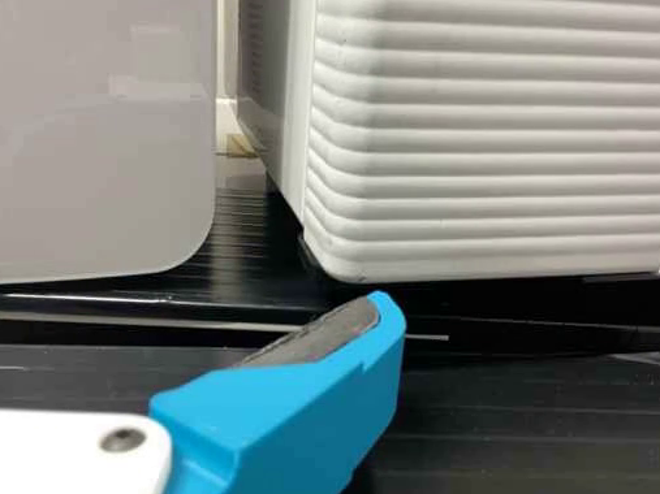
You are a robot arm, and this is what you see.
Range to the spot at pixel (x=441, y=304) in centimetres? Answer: roughly 30.0 centimetres
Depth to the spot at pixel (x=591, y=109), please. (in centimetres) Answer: roughly 23.3 centimetres
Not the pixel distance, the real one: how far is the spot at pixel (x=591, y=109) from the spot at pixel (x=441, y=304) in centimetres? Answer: roughly 11.5 centimetres
